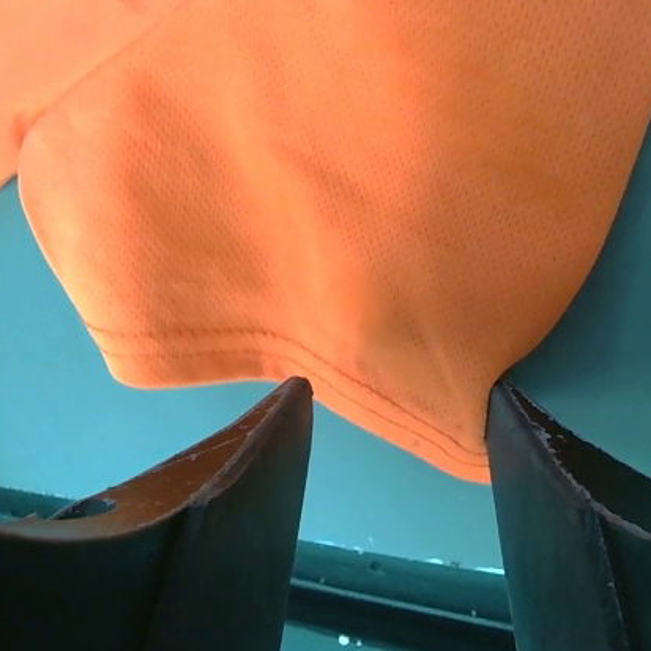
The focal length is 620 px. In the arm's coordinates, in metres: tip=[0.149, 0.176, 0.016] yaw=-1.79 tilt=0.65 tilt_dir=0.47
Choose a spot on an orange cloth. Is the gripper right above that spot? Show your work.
Orange cloth: pixel (322, 150)
Going straight down, the gripper lands at: (399, 388)
Error right in the picture ≈ -0.018 m
Error up in the picture ≈ 0.054 m
Picture right, in the arm's axes = (cos(yaw), sin(yaw)) = (cos(-1.79), sin(-1.79)) = (-0.217, -0.976)
Picture up, in the arm's axes = (-sin(yaw), cos(yaw)) = (0.976, -0.217)
Move = error right × picture right + error up × picture up = -0.018 × (-0.217, -0.976) + 0.054 × (0.976, -0.217) = (0.057, 0.006) m
Goal = tip + move = (0.149, 0.176) + (0.057, 0.006) = (0.206, 0.182) m
Distance to move = √(0.057² + 0.006²) = 0.057 m
Lined up (within 0.02 m)? 0.057 ≥ 0.02, so no
